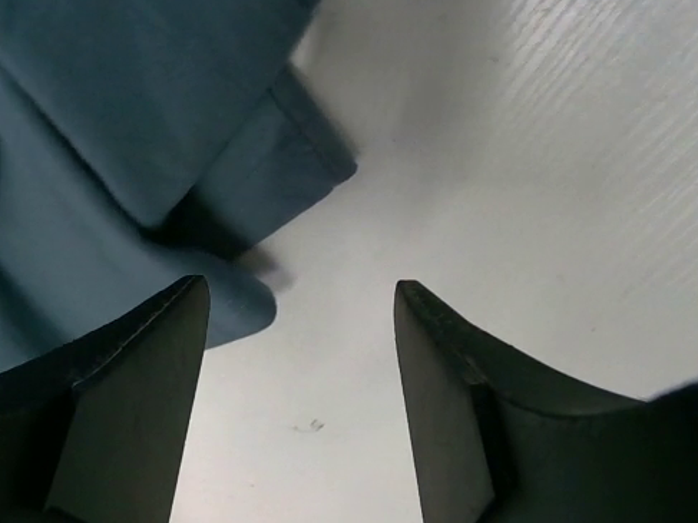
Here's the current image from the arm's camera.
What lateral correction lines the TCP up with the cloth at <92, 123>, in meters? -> 0.054 meters left, more or less.
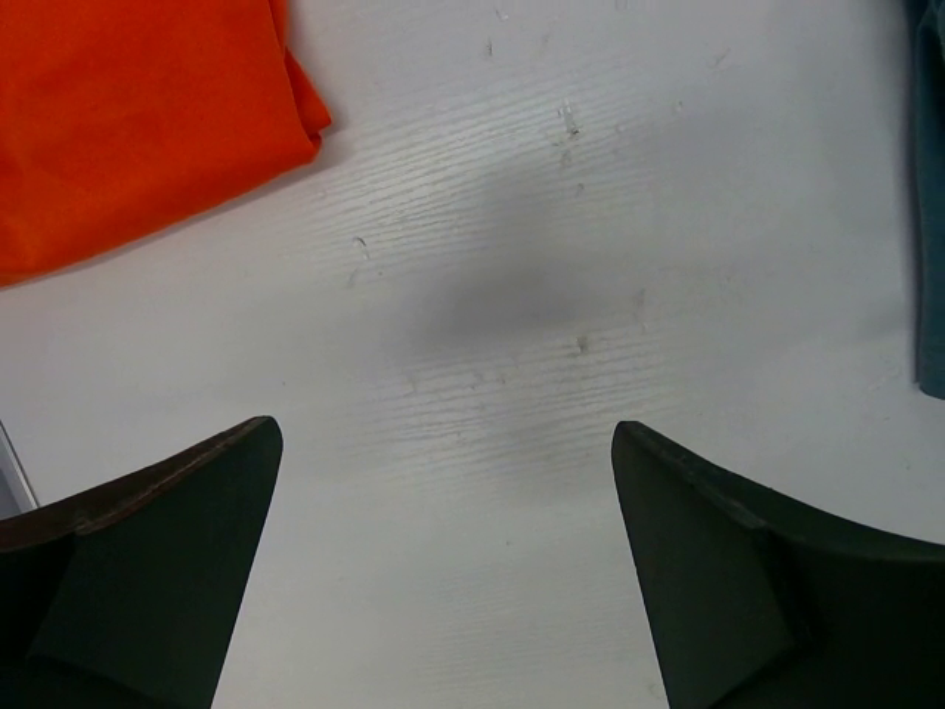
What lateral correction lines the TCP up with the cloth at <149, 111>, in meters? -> 0.109 meters left, more or less.
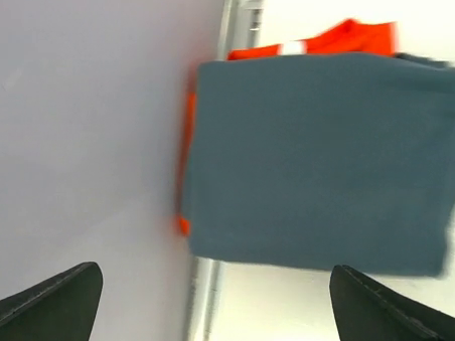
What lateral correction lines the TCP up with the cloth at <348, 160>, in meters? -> 0.111 meters right, more or less.
